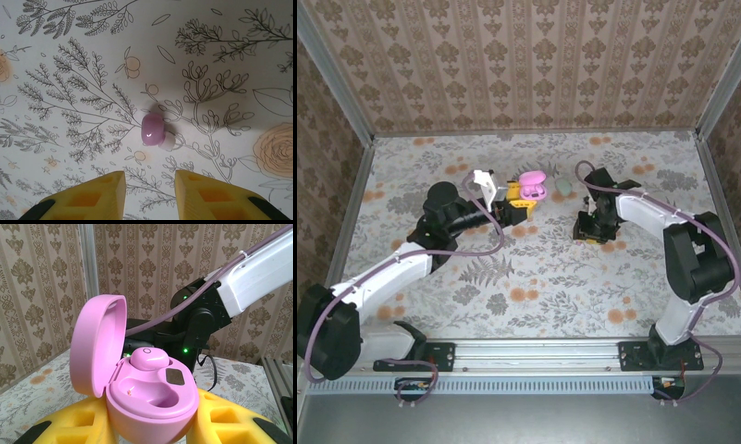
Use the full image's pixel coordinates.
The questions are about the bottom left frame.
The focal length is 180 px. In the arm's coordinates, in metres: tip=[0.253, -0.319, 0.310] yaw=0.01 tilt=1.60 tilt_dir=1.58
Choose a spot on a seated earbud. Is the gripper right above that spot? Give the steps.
Seated earbud: at (148, 358)
Going straight down, the gripper lands at: (151, 399)
Offset right in the image: about -0.002 m
Offset up in the image: about 0.006 m
Image right, in the arm's axes = (cos(yaw), sin(yaw)) = (cos(0.01), sin(0.01)) = (1.000, 0.010)
Image up, in the arm's axes = (-sin(yaw), cos(yaw)) = (-0.010, 1.000)
Move = offset right * image right + offset up * image up = -0.002 * (1.000, 0.010) + 0.006 * (-0.010, 1.000) = (-0.002, 0.006) m
Target = tip + move = (0.253, -0.319) + (-0.002, 0.006) = (0.251, -0.313) m
Length of the move = sqrt((-0.002)^2 + 0.006^2) = 0.006 m
Lined up (within 0.02 m)? 0.006 < 0.02, so yes
